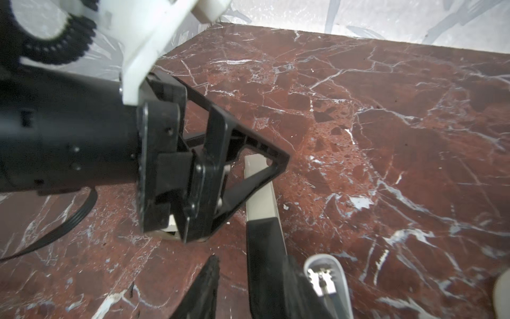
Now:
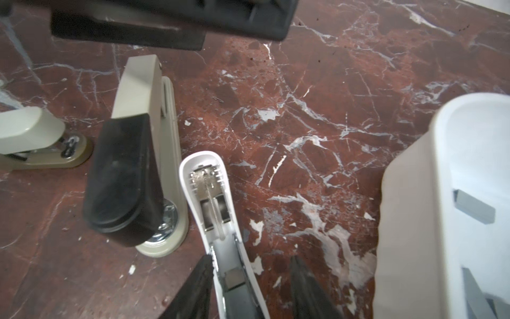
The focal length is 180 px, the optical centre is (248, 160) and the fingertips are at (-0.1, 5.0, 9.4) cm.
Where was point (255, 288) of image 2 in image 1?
out of view
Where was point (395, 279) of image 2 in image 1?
out of view
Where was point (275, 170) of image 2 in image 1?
[379, 266]
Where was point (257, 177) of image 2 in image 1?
[360, 272]
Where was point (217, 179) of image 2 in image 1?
[336, 280]
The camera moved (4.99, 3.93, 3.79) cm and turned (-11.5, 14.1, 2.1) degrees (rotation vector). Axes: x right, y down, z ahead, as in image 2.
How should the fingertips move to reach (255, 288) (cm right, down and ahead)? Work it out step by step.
Match in image 1: out of view, so can't triangulate
Estimated depth ≈ 11.1 cm
Right of the camera ≈ 0.5 cm
Down from the camera ≈ 7.4 cm
Offset = (right, down, depth) - fingertips = (0.5, 7.4, 11.1) - (-0.1, 5.0, 9.4) = (0.6, 2.4, 1.7) cm
Between the fingers? no
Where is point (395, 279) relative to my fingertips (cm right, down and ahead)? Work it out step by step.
Match in image 1: out of view, so can't triangulate
Estimated depth ≈ 10.1 cm
Right of the camera ≈ 8.3 cm
Down from the camera ≈ 6.3 cm
Offset = (right, down, depth) - fingertips = (8.3, 6.3, 10.1) - (-0.1, 5.0, 9.4) = (8.4, 1.3, 0.7) cm
Between the fingers? no
